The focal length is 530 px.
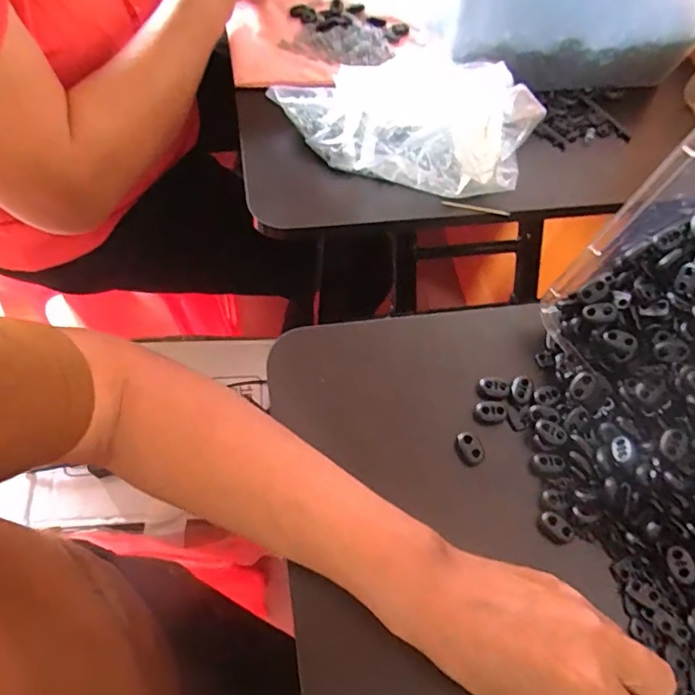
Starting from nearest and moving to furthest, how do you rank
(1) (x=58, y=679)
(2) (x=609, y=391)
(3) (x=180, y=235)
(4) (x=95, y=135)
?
(1) (x=58, y=679), (2) (x=609, y=391), (4) (x=95, y=135), (3) (x=180, y=235)

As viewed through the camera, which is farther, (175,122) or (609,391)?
(175,122)

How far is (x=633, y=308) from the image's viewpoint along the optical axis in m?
0.358

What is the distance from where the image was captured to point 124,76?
44.8 cm

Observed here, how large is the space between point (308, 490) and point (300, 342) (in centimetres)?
12.1

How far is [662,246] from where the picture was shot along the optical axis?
0.360 metres

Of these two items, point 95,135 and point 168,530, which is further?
point 168,530

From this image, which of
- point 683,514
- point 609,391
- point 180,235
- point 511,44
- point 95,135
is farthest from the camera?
point 180,235

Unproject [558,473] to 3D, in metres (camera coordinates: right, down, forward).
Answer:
(0.139, 0.083, 0.348)

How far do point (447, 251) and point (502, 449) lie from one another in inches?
13.17

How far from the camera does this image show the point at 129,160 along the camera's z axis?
0.471m

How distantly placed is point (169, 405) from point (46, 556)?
9.3cm

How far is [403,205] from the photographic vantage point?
0.454 m

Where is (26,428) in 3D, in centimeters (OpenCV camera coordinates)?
(-14.1, 3.6, 23.3)

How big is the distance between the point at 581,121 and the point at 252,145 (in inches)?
12.61

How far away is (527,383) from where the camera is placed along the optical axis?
377mm

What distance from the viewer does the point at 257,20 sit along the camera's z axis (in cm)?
55.1

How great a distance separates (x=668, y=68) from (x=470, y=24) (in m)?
0.232

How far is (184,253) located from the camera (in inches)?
27.52

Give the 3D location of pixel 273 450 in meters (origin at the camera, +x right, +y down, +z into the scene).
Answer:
(-0.040, 0.056, 0.289)

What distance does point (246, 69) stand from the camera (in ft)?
1.637

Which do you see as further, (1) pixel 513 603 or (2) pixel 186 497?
(2) pixel 186 497
